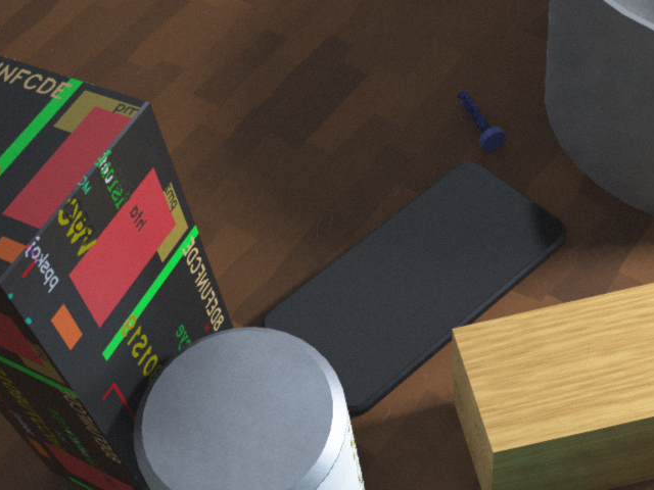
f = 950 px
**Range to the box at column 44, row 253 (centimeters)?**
26.6

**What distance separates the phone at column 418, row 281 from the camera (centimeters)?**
46.6

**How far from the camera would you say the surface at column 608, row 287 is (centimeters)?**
46.1

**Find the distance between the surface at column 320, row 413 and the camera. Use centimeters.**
31.6

